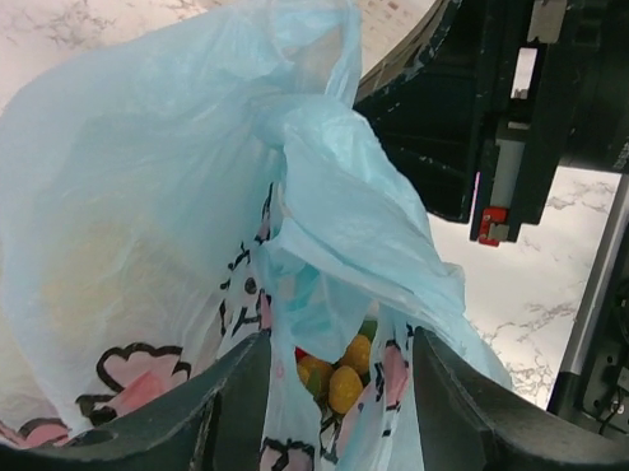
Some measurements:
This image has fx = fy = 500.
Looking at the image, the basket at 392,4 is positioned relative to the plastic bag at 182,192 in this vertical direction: up.
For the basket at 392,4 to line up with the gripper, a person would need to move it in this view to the left.
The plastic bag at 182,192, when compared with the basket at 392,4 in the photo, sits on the left.
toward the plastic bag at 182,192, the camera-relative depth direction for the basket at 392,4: closer
